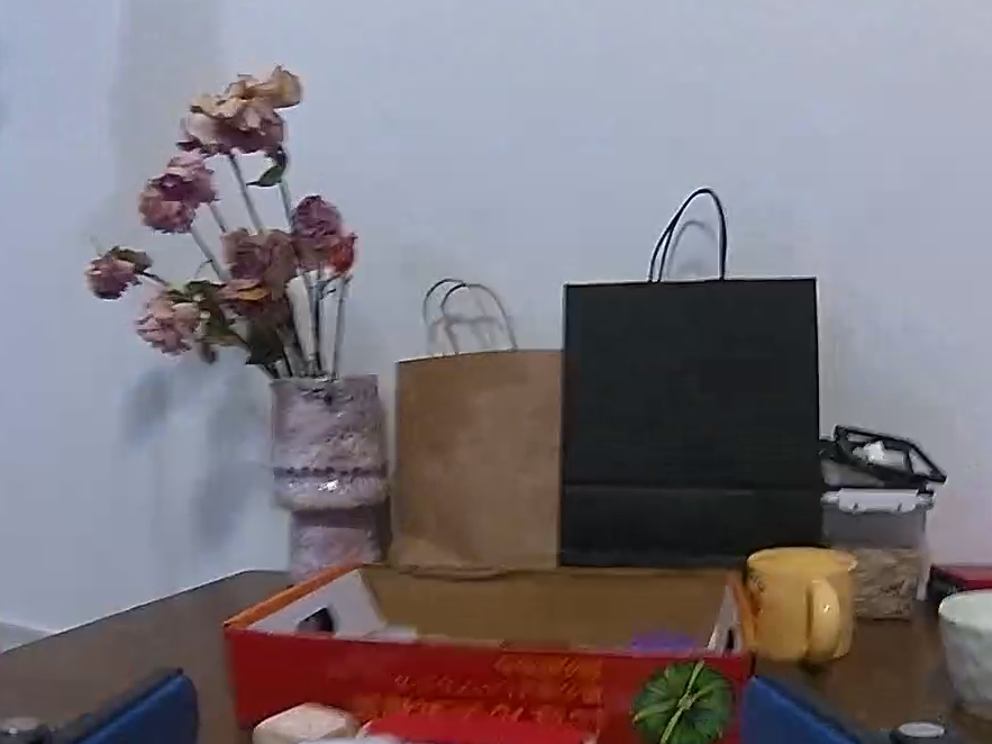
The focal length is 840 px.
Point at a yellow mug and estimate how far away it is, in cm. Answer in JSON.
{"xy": [804, 604], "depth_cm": 61.0}
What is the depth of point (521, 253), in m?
0.914
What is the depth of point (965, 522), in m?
0.777
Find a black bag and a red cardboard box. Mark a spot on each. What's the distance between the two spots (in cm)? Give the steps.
Black bag: at (692, 386), depth ≈ 76.1 cm
Red cardboard box: at (361, 640), depth ≈ 48.8 cm
Gap across the image ≈ 32.6 cm
Depth gap = 76.1 - 48.8 = 27.3 cm
Total distance = √(gap across the image² + depth gap²) = √(32.6² + 27.3²) = 42.5 cm
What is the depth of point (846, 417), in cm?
81.2
